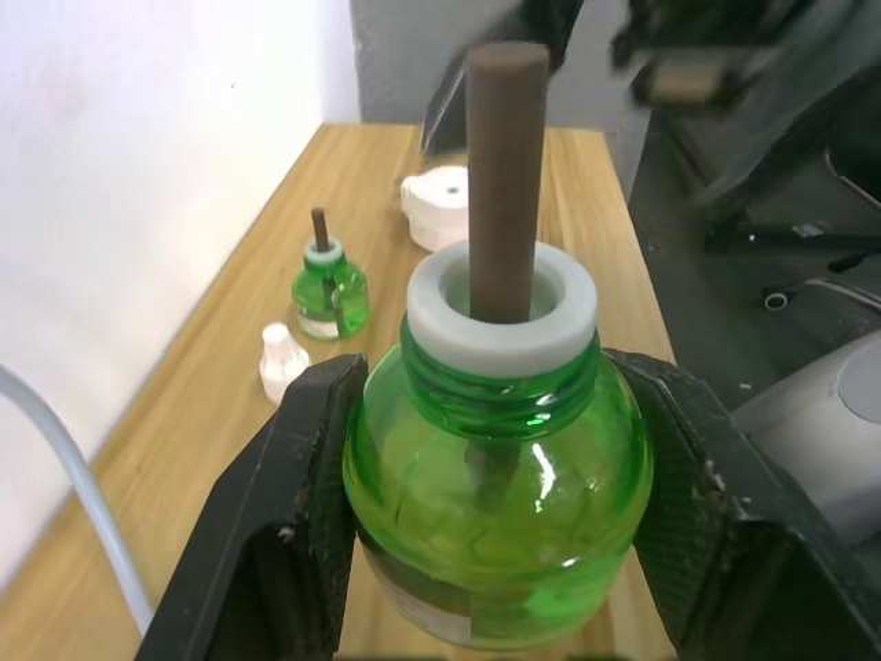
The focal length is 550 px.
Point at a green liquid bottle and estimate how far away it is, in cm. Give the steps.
Position in the image: (332, 302)
Opposite edges: (292, 293), (364, 284)
Size in pixels = √((364 - 292)² + (293 - 284)²) = 73 px
Actual size ≈ 4.1 cm
Distance from the camera = focal length × actual size / size in pixels = 550 × 4.1 / 73 = 30.9 cm
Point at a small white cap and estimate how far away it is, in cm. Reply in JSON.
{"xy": [285, 358], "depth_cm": 27.3}
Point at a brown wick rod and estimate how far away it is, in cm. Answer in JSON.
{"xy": [505, 83], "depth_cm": 5.3}
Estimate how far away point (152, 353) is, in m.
0.332
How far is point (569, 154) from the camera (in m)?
0.499
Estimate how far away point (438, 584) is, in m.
0.068
